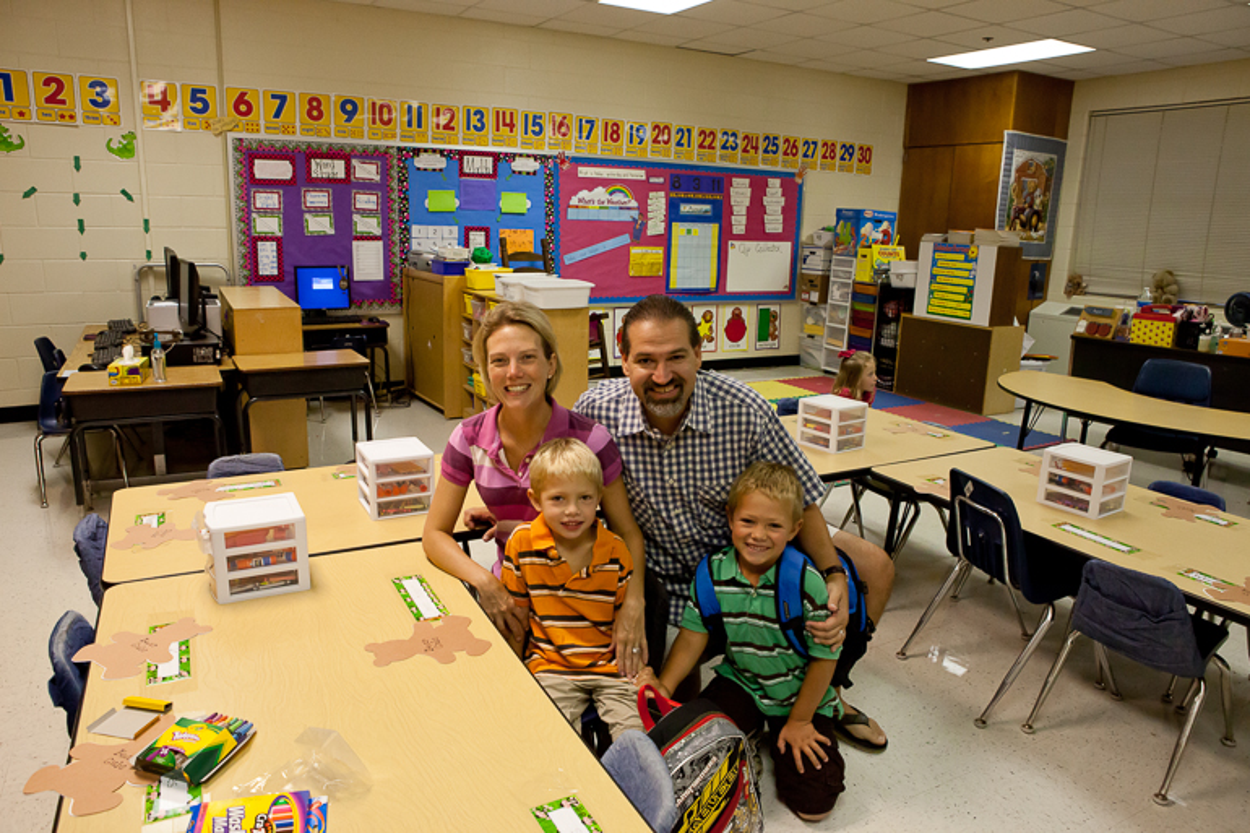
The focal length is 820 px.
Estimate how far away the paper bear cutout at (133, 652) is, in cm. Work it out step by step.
Edge pixels: (72, 659), (212, 629)
True size ≈ 29.1 cm
Size in pixels = √((212 − 72)² + (659 − 629)²) = 143 px
Distance = focal length × true size / size in pixels = 820 × 29.1 / 143 = 166.9 cm
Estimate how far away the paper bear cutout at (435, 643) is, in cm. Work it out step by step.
Edge pixels: (375, 665), (490, 642)
True size ≈ 25.3 cm
Size in pixels = √((490 − 375)² + (665 − 642)²) = 117 px
Distance = focal length × true size / size in pixels = 820 × 25.3 / 117 = 177.3 cm
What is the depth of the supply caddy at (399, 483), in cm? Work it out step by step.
Edge pixels: (393, 438), (393, 517)
True size ≈ 24.3 cm
Size in pixels = 517 − 438 = 79 px
Distance = focal length × true size / size in pixels = 820 × 24.3 / 79 = 252.2 cm
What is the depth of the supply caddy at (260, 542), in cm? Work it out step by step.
Edge pixels: (202, 548), (306, 531)
True size ≈ 24.9 cm
Size in pixels = √((306 − 202)² + (548 − 531)²) = 105 px
Distance = focal length × true size / size in pixels = 820 × 24.9 / 105 = 194.5 cm
